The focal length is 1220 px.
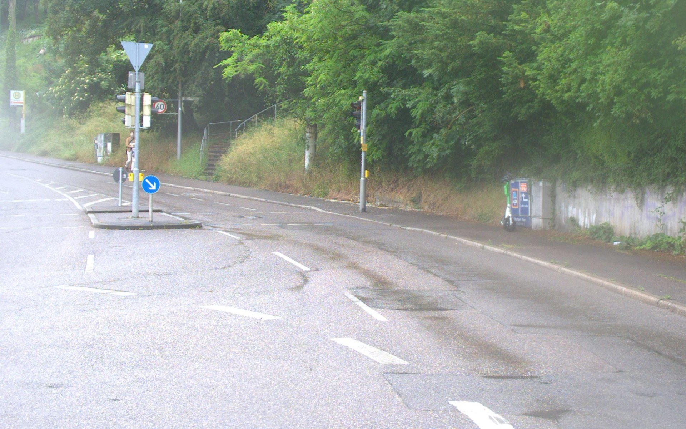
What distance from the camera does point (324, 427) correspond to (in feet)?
25.0

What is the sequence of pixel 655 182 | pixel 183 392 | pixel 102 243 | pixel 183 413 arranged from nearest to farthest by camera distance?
pixel 183 413 → pixel 183 392 → pixel 655 182 → pixel 102 243

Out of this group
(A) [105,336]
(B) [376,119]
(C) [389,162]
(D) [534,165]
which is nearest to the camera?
(A) [105,336]

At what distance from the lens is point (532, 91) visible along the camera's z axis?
80.9 ft

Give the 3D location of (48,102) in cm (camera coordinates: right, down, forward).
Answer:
(-1791, -655, 7511)

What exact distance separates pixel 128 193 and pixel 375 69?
25.2 feet

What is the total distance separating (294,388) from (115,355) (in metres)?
2.41

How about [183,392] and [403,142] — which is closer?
[183,392]

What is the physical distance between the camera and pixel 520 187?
87.4 ft

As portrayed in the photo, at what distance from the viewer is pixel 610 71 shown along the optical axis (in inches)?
790

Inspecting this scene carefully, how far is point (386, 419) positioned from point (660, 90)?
12.8m

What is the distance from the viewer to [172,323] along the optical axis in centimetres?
1264

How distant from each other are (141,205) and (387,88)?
25.6 ft

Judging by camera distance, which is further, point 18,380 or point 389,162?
point 389,162

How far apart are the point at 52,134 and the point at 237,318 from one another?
57.3m

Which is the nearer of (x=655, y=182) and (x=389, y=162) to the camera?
(x=655, y=182)

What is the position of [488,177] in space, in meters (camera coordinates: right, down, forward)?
(3.80, -0.85, 31.51)

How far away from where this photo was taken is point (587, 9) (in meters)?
21.9

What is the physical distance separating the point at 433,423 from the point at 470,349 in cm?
336

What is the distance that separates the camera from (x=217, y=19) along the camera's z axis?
51768 mm

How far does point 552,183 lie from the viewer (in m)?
26.6

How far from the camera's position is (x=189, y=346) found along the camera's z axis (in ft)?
36.1

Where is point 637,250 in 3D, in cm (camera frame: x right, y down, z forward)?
(523, 71, 2155)
